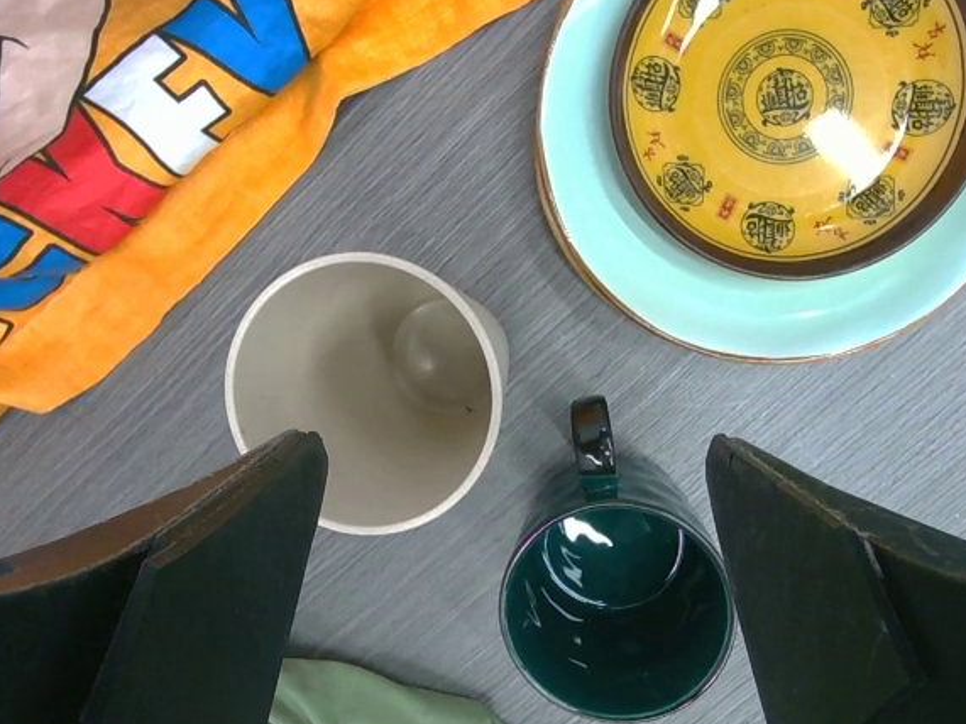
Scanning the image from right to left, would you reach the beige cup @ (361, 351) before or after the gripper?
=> After
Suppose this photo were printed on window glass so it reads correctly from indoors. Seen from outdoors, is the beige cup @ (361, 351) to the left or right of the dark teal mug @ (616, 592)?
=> Right
